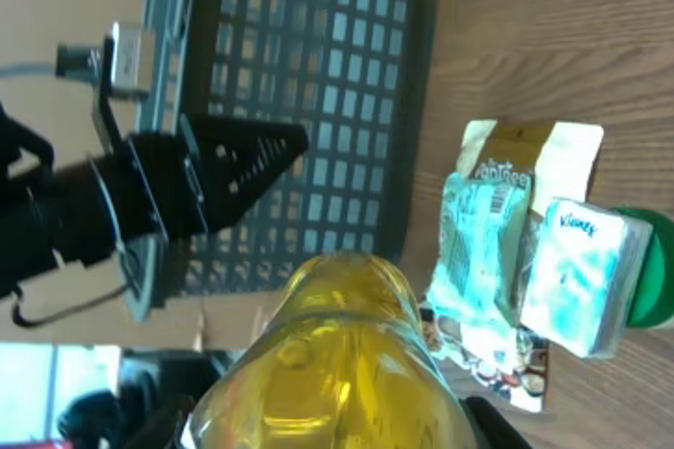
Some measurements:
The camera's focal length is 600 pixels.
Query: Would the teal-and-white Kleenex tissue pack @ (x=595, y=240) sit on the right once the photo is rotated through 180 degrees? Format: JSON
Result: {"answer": "no"}
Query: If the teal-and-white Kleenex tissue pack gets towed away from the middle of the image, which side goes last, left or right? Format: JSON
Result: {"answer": "left"}
